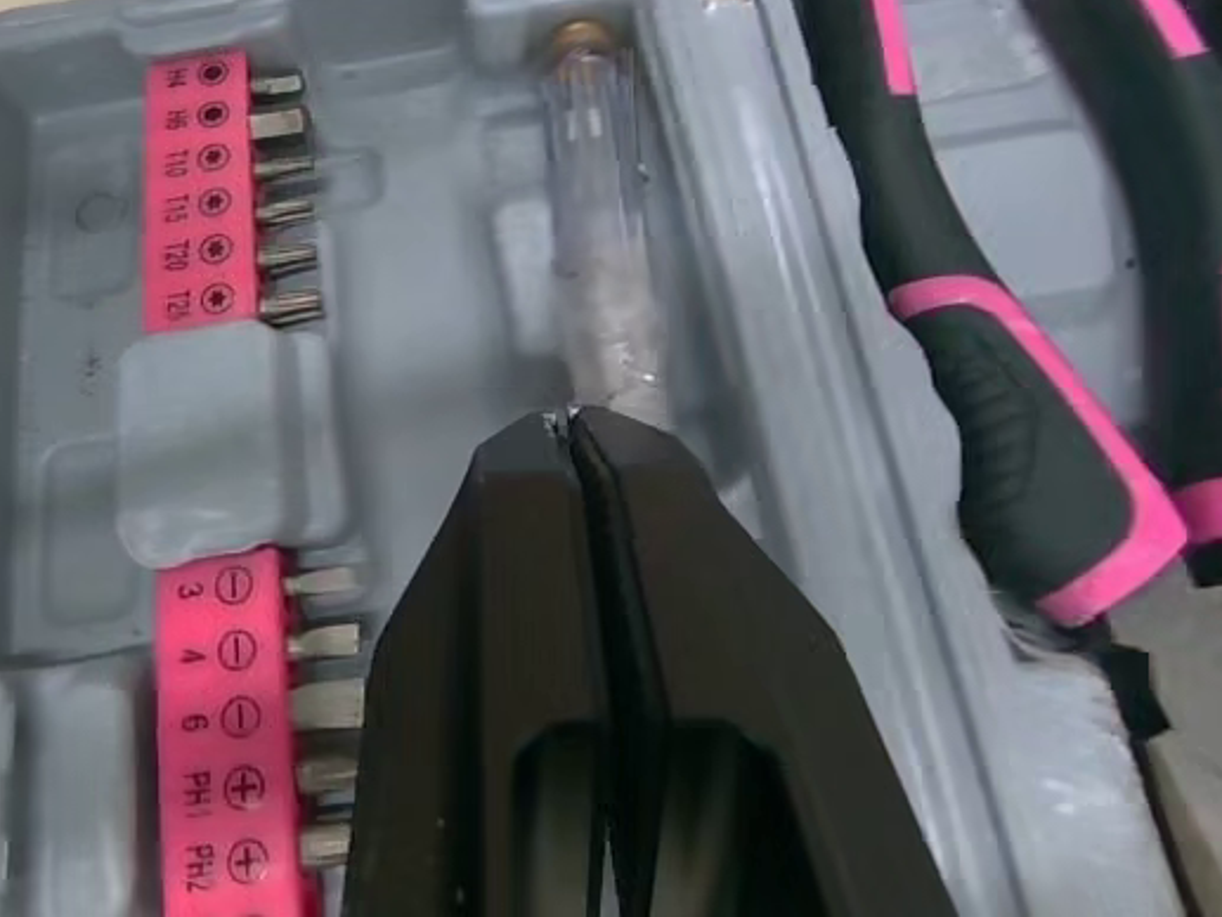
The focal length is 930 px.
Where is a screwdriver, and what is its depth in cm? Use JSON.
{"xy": [1069, 521], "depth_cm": 10.5}
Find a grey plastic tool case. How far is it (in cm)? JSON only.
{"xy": [3, 705], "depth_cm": 11.1}
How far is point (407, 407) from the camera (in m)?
0.125
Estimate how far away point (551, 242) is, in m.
0.132
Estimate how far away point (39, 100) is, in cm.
14.9
